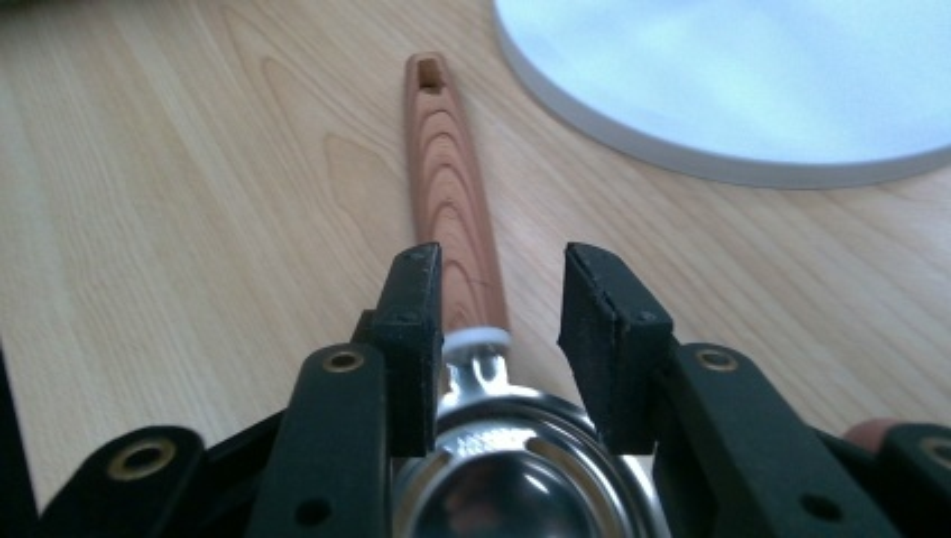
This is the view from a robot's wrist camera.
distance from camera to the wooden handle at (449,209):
15.4 cm
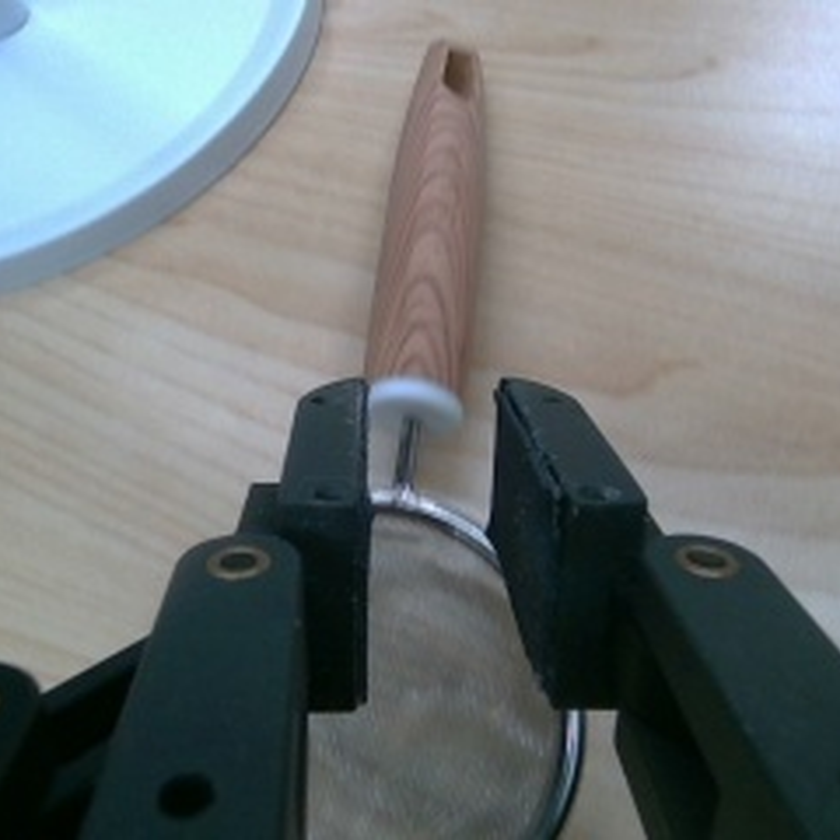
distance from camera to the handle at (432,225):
17.2 cm
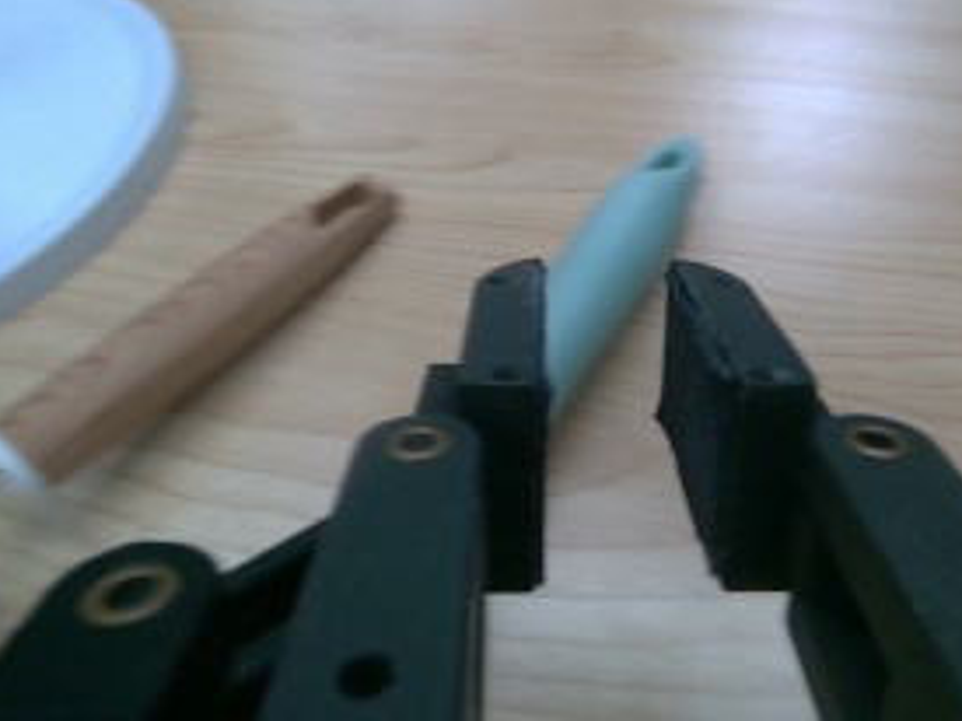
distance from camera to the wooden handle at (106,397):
17.4 cm
